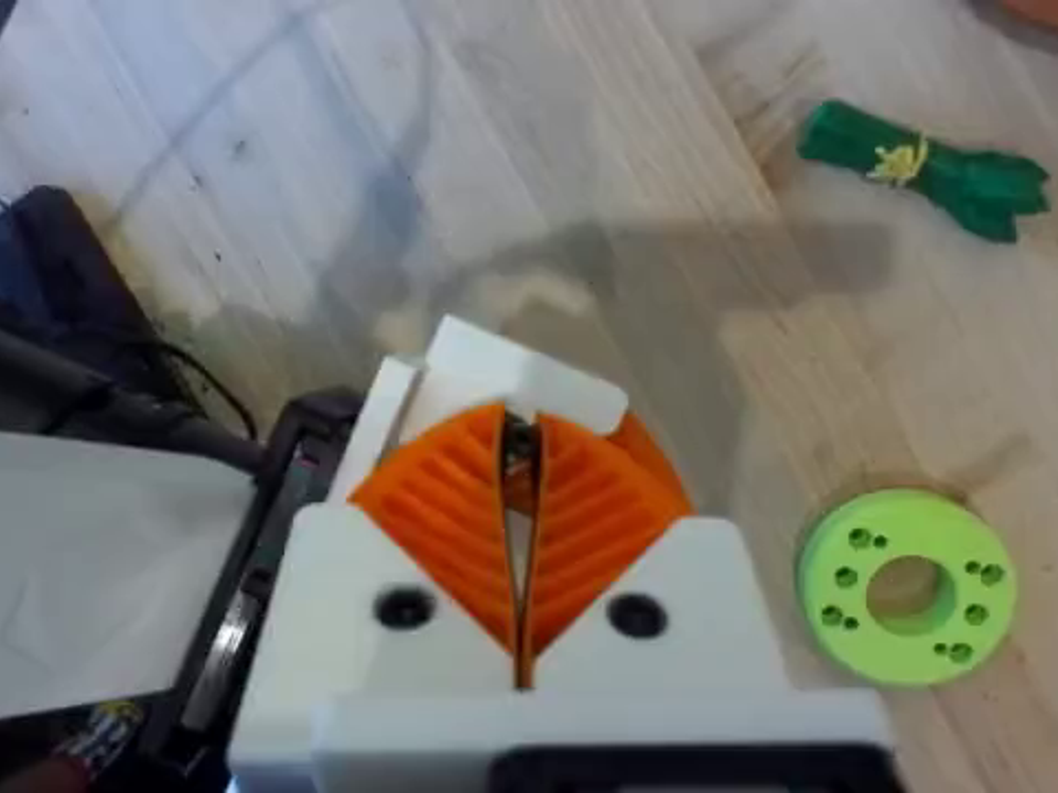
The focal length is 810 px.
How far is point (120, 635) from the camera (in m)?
0.182
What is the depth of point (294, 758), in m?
0.098
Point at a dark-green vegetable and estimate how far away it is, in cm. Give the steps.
Pixel: (926, 164)
Edge pixels: (801, 137), (1046, 210)
Apparent size = sqrt((1046 - 801)**2 + (210 - 137)**2) = 256 px
Physical size ~ 9.8 cm
Depth = focal length * physical size / apparent size = 810 * 9.8 / 256 = 31.0 cm
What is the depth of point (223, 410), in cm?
40.0
